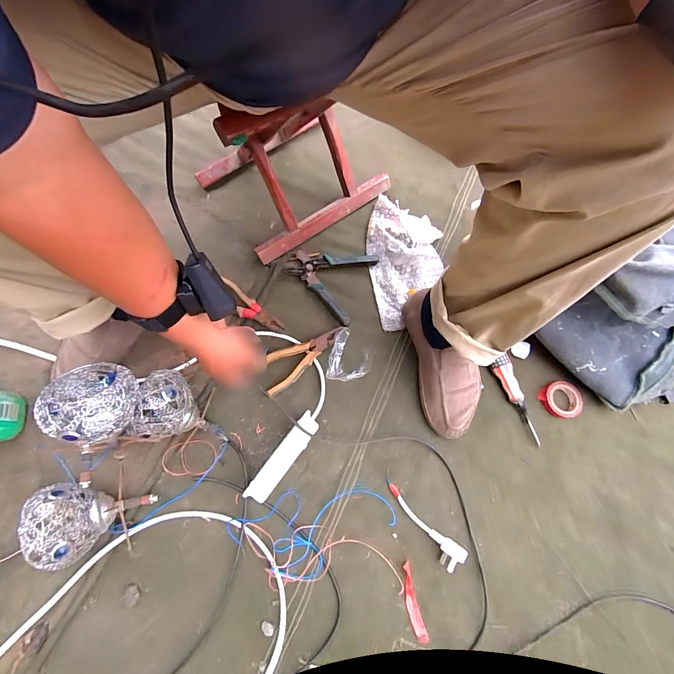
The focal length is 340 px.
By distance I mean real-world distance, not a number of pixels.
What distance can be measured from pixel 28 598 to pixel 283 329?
0.523 metres

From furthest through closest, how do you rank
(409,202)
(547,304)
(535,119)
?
(409,202) → (547,304) → (535,119)

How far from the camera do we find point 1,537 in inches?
19.86

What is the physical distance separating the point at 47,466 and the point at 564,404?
868 mm

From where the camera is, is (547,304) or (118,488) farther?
(118,488)

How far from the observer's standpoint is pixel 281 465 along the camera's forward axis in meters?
0.510

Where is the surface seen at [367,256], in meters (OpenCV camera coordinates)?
(0.059, -0.156, 0.670)

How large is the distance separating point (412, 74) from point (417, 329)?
367mm

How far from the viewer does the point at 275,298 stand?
635mm

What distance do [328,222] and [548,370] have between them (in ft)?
1.608

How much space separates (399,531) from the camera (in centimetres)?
52.9

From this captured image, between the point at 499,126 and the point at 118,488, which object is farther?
the point at 118,488

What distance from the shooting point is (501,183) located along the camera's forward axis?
0.288m

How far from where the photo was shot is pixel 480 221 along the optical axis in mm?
376

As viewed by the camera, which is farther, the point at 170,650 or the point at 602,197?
the point at 170,650

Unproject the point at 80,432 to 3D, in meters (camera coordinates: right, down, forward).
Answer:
(-0.292, 0.109, 0.392)

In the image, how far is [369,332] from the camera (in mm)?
631

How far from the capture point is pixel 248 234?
2.254 feet

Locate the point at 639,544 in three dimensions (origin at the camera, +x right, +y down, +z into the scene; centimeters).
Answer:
(46.9, 32.2, 53.3)

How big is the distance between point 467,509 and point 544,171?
19.49 inches

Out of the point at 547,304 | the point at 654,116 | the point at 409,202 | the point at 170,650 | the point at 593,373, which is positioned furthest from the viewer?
the point at 409,202

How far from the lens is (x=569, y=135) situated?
227 mm

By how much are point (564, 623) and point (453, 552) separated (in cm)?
19.2
